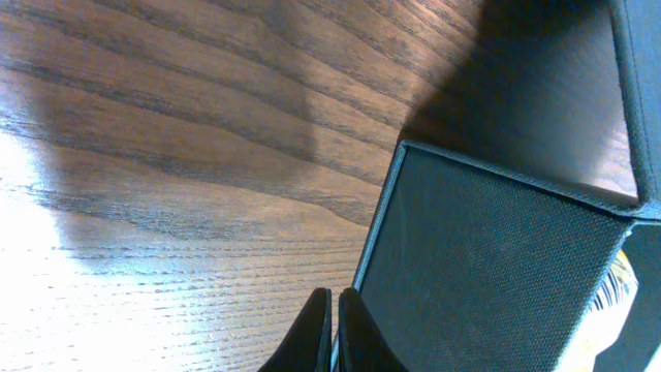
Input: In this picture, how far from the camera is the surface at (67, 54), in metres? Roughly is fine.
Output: Estimated at 0.08 m.
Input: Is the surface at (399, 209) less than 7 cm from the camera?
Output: No.
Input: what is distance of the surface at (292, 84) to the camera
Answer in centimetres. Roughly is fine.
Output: Estimated at 11 cm.
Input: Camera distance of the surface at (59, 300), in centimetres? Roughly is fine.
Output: Approximately 9 cm.
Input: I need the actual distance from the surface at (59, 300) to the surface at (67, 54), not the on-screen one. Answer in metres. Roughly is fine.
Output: 0.07 m or so.
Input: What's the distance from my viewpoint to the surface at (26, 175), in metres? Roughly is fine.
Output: That's 0.08 m.
